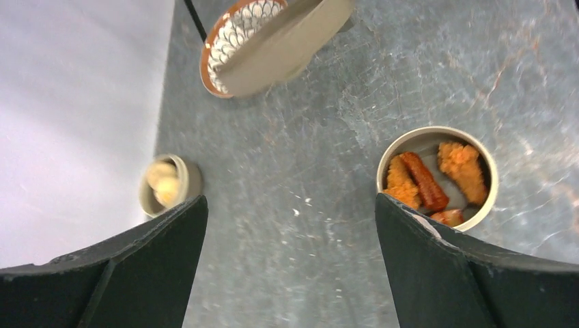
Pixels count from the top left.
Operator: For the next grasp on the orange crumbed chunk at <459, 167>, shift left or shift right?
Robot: right
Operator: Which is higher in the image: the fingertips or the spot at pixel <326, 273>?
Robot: the fingertips
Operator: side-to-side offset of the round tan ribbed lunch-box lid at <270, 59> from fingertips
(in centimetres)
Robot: 1 centimetre left
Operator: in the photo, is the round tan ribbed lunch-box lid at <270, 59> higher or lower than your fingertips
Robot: higher
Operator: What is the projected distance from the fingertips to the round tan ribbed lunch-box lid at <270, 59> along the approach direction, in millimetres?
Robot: 80 millimetres
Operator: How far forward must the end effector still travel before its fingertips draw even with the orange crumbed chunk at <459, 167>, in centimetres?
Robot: 11 centimetres
